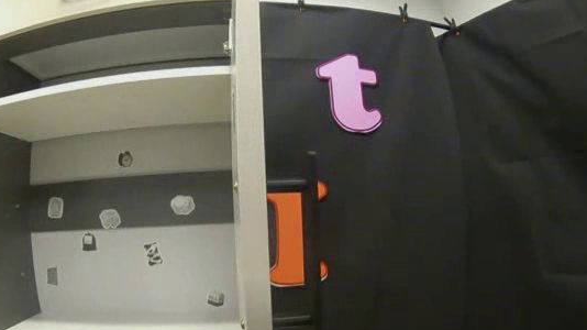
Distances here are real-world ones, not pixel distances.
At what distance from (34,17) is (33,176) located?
22.0 centimetres

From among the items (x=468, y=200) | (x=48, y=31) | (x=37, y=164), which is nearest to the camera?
(x=48, y=31)

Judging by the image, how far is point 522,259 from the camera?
380mm

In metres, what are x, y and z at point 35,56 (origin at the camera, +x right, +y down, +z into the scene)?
(-0.256, -0.147, 0.278)

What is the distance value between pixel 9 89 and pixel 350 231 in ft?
1.503

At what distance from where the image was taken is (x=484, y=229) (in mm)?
442

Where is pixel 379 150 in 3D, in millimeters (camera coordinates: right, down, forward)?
(119, -26, 479)

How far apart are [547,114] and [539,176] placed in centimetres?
9.2

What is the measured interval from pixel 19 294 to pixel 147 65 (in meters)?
0.322

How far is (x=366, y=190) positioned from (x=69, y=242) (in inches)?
15.09

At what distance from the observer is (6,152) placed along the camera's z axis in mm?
284

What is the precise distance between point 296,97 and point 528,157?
32.6 cm

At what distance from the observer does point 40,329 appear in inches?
9.82

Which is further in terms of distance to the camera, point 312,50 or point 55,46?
point 312,50

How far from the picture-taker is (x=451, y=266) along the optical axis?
0.455 metres

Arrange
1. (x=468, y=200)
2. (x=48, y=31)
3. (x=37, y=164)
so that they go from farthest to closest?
(x=468, y=200) → (x=37, y=164) → (x=48, y=31)

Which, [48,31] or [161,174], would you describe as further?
[161,174]

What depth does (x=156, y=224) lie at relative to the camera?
36.1 cm

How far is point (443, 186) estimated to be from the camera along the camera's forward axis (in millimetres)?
476

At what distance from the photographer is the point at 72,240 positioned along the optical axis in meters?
0.339

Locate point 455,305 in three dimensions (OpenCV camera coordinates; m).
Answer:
(0.248, 0.222, 0.445)

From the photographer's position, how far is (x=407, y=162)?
0.479m

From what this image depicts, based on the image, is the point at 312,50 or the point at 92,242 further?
the point at 312,50
